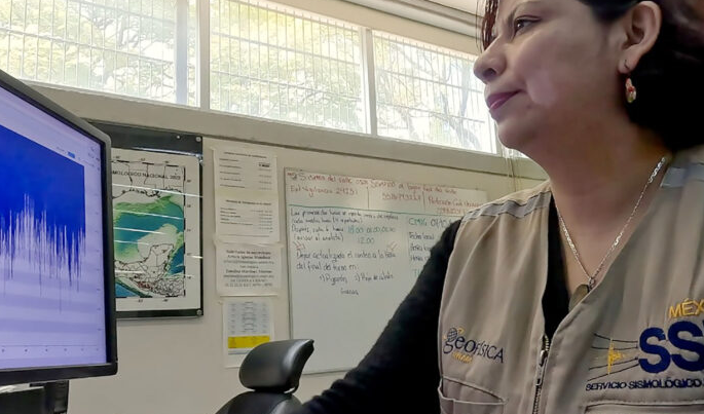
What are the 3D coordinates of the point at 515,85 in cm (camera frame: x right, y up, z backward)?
(21, 15, -73)

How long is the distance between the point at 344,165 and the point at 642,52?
226 centimetres

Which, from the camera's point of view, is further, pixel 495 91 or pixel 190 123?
pixel 190 123

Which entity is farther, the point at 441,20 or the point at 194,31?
the point at 441,20

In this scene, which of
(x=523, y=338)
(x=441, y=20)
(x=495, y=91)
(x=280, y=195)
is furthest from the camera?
(x=441, y=20)

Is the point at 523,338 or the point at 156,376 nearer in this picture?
the point at 523,338

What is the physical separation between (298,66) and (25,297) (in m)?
2.53

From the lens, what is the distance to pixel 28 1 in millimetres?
2390

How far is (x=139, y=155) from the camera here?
7.86 feet

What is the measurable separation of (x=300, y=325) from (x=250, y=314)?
259 millimetres

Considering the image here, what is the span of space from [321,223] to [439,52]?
4.95ft

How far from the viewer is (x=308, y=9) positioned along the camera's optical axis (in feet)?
10.0

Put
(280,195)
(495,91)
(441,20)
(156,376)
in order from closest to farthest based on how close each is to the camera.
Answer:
1. (495,91)
2. (156,376)
3. (280,195)
4. (441,20)

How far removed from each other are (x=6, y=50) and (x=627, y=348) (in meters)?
2.56

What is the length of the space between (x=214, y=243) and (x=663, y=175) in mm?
2095

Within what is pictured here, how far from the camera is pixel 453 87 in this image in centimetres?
363

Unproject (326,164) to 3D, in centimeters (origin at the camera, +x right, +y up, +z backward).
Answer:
(-13, 21, -289)

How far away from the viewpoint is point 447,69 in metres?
3.64

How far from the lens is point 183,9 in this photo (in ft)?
8.98

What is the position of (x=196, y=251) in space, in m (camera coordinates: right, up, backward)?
(-0.68, -0.19, -2.45)

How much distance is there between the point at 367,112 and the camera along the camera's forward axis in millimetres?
3187

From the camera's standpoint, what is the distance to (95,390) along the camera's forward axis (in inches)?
83.2

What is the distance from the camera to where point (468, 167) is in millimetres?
3402
